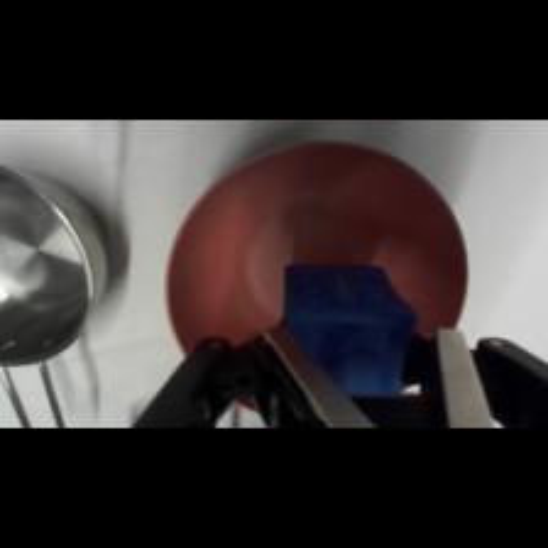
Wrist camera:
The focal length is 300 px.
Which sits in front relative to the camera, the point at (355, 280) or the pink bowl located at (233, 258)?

The point at (355, 280)

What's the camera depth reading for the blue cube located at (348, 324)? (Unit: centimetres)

11.7 centimetres

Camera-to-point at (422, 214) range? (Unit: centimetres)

17.3 centimetres

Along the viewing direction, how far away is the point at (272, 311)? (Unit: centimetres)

22.5 centimetres

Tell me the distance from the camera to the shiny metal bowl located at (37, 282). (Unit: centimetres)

21.9 centimetres

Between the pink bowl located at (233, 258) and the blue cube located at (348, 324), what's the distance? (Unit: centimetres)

11.1 centimetres

